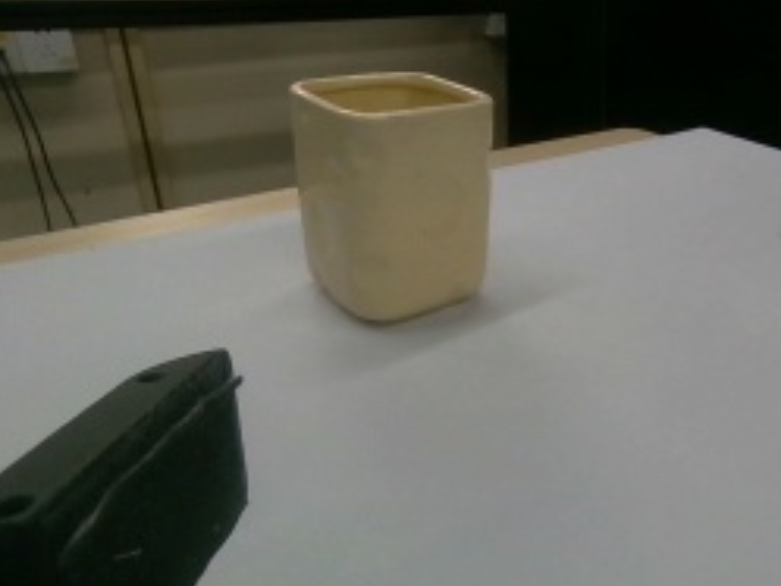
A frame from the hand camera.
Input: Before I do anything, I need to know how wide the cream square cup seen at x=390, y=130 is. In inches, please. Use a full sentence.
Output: The real-world width of the cream square cup seen at x=390, y=130 is close to 3.7 in.
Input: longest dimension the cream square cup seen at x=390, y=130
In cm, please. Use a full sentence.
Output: In real life, the cream square cup seen at x=390, y=130 is about 13.7 cm long.
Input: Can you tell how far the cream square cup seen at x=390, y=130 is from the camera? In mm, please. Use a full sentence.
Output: From where the picture was taken, the cream square cup seen at x=390, y=130 is about 295 mm away.
